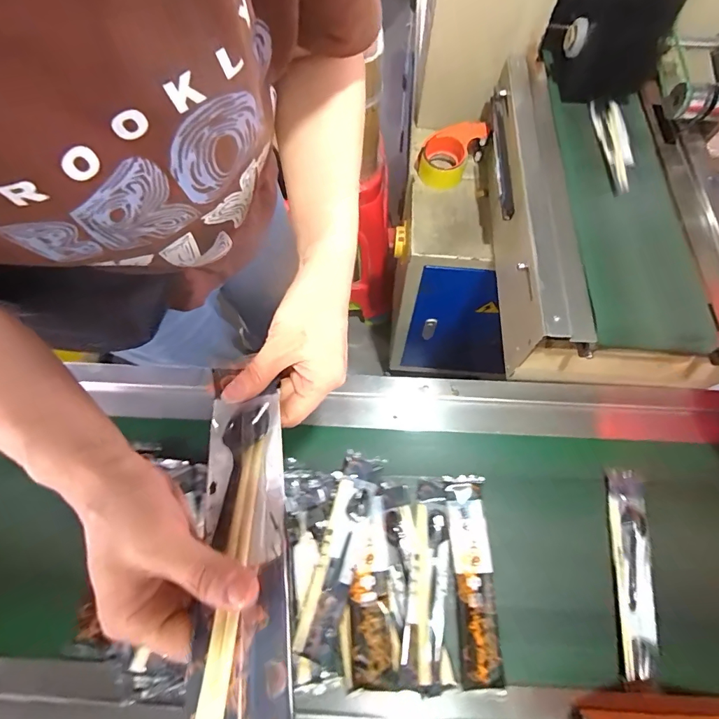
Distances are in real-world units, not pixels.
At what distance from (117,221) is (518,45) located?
78.0 cm

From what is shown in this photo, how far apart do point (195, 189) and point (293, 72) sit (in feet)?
0.407

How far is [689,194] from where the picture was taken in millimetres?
629

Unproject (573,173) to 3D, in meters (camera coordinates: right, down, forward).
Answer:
(0.330, -0.287, 0.643)

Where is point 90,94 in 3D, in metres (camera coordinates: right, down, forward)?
(-0.120, -0.118, 0.186)

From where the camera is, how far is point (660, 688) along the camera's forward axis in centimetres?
47.6

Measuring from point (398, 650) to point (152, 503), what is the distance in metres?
0.404

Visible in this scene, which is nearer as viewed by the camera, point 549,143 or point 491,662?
point 491,662

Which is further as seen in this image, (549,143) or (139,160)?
(549,143)

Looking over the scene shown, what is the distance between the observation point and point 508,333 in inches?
25.37

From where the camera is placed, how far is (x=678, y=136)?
2.194 feet

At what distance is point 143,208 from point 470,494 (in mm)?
493

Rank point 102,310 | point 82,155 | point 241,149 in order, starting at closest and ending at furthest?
1. point 82,155
2. point 241,149
3. point 102,310

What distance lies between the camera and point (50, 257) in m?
0.265

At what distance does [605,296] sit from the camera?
1.789ft

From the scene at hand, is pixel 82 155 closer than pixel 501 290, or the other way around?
pixel 82 155

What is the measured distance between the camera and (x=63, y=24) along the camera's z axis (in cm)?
16.3

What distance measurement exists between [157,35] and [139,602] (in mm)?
266

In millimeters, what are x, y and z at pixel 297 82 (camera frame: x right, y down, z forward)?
(-46, -204, 306)

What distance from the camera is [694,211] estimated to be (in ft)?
2.018

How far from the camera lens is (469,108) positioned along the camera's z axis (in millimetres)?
827

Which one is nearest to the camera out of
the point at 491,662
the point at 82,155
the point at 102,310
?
the point at 82,155

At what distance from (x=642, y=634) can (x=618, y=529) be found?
0.118m
